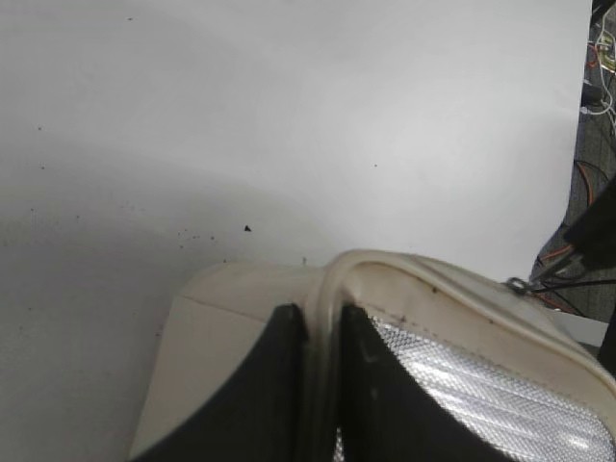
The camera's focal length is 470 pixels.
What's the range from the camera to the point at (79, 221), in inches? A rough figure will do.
9in
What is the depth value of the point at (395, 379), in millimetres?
84mm
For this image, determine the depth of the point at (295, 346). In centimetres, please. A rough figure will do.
10cm
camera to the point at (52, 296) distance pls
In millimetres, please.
221mm
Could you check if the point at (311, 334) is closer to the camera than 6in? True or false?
True
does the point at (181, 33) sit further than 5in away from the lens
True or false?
True
